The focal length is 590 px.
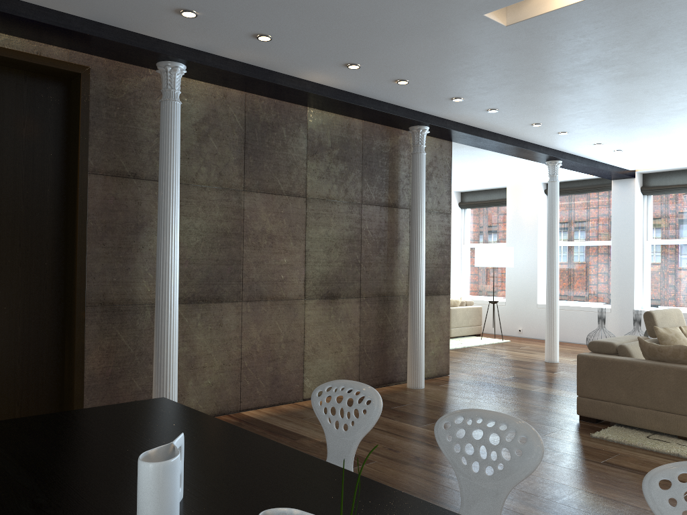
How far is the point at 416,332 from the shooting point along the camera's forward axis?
6.54m

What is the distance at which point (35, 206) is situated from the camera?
175 inches

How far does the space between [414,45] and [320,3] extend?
97 cm

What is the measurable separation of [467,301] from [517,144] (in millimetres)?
4694

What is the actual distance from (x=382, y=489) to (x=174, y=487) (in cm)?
57

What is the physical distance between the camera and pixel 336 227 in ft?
20.1

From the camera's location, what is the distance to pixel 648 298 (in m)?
10.1

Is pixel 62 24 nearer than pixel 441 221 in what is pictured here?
Yes

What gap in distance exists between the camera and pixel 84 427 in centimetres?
217

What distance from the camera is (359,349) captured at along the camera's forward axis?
6.35m

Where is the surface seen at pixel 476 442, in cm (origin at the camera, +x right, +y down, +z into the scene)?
(45, 63, 203)

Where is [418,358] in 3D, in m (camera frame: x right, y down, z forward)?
(0.83, 1.11, 6.53)

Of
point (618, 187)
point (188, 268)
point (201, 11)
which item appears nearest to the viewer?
point (201, 11)

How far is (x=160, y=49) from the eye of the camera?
4.41 m

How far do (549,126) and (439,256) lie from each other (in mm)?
1980

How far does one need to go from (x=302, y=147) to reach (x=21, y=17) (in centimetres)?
267

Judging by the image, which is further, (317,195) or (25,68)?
(317,195)

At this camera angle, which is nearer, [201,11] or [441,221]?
[201,11]

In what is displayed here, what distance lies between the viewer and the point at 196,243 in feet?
16.7

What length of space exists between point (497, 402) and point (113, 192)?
4.07 m

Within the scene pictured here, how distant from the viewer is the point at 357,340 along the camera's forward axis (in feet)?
20.8

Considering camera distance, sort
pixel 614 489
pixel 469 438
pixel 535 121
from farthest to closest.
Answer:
pixel 535 121, pixel 614 489, pixel 469 438

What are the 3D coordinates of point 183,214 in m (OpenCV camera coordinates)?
(-1.34, -0.36, 5.00)
